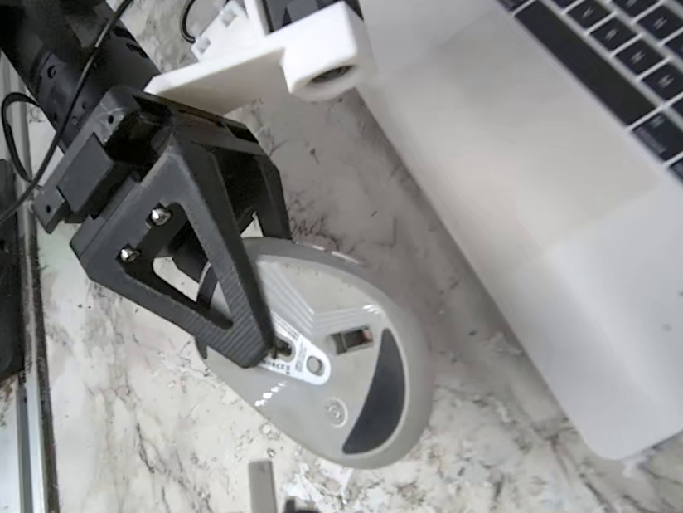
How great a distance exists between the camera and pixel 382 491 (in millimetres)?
270

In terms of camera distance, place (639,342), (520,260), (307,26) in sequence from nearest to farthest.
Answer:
1. (307,26)
2. (639,342)
3. (520,260)

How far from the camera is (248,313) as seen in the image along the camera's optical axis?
0.652ft

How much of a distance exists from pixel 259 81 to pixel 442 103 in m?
0.145

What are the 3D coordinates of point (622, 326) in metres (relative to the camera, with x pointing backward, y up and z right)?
(-0.256, -0.027, 0.115)

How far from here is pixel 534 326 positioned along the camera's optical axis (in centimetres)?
26.8

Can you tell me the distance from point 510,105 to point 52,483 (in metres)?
0.346

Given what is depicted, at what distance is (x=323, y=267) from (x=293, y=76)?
0.067m

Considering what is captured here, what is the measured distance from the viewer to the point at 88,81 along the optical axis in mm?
221

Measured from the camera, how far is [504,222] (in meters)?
0.291

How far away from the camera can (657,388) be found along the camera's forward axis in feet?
0.801

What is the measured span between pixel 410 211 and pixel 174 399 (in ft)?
0.564

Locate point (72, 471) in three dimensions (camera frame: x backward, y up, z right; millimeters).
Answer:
(-331, -126, -169)

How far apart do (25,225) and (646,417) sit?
0.434 meters

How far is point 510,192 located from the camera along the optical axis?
0.971 feet

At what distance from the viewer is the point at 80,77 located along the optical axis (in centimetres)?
21.5

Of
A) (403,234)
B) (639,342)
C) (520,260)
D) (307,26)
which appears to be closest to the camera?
(307,26)

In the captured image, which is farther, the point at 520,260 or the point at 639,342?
the point at 520,260

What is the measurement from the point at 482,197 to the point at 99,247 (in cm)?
19.2

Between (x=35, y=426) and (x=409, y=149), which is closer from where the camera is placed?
(x=409, y=149)

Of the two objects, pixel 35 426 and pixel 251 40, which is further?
pixel 35 426

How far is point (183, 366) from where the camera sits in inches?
13.06

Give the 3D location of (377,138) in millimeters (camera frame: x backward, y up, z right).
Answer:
(-343, 67, 20)
